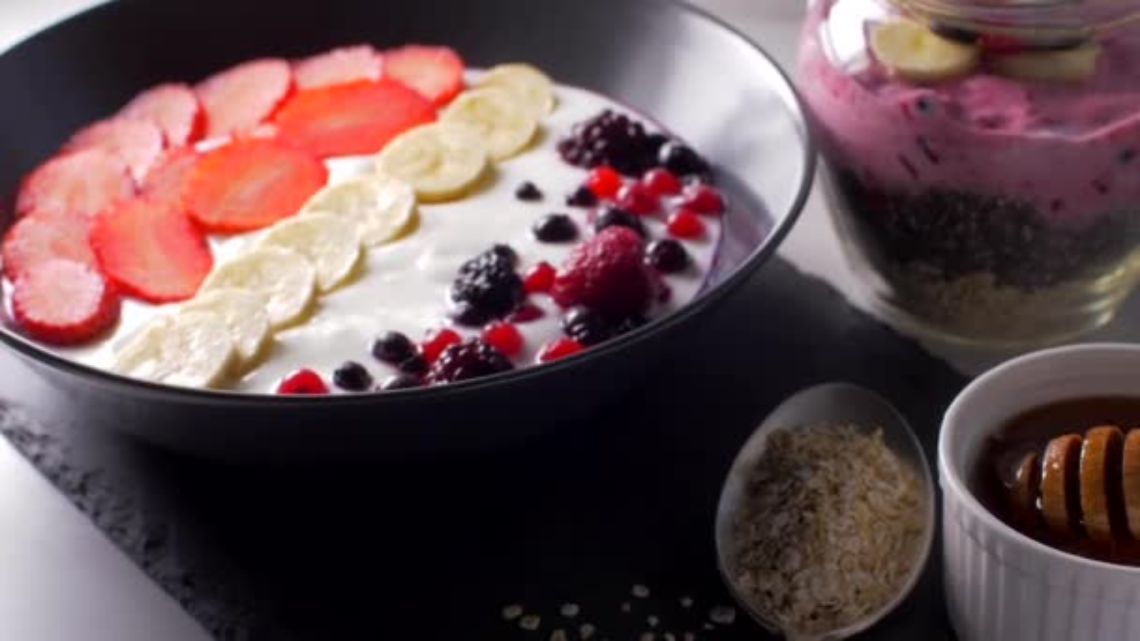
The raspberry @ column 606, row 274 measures 2.0 cm across.
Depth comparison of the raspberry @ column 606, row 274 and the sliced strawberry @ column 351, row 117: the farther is the sliced strawberry.
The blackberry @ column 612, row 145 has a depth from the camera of 51.9 cm.
